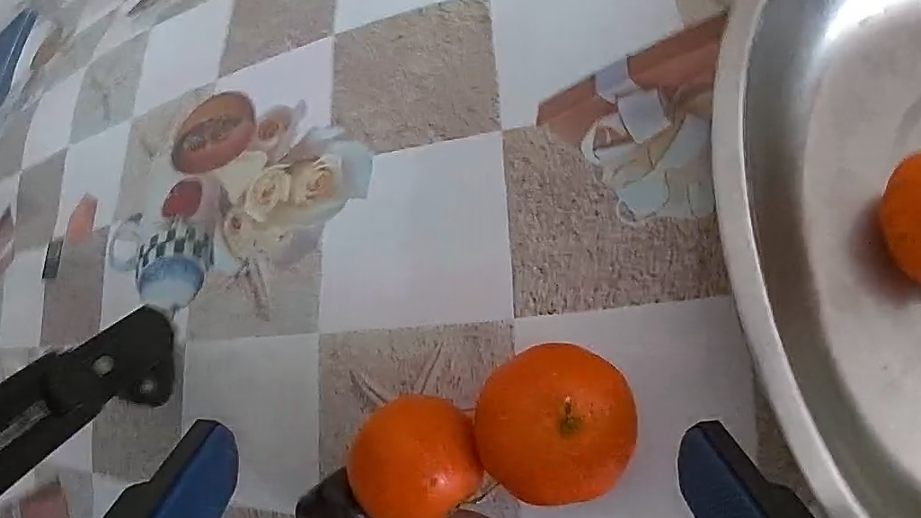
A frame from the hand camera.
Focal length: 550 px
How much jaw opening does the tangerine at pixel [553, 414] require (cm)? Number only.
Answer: 3.8
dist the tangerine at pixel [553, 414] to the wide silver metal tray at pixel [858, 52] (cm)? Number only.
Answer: 15.4
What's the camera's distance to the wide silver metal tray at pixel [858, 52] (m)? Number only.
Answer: 0.136
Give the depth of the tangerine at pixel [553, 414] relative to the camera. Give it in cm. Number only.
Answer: 11.7
